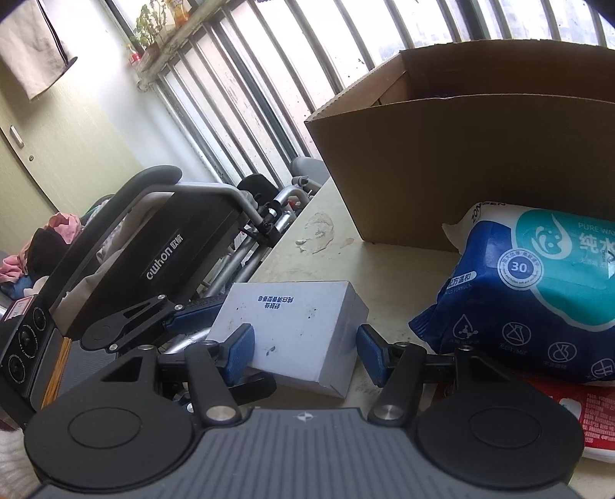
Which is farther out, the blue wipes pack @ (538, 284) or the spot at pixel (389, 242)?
the spot at pixel (389, 242)
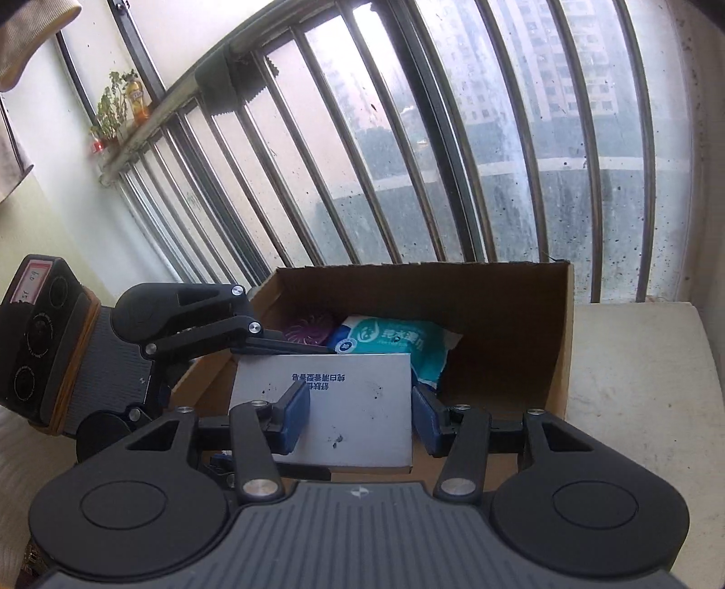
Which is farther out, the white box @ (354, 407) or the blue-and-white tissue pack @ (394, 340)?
the blue-and-white tissue pack
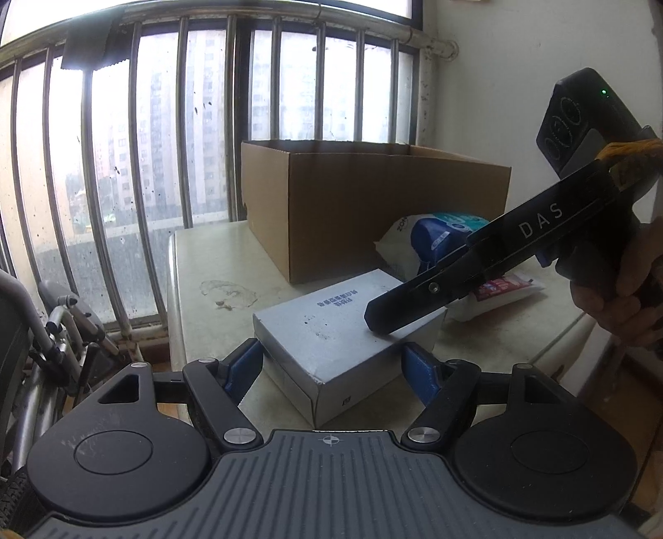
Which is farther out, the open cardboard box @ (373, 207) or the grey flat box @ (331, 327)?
the open cardboard box
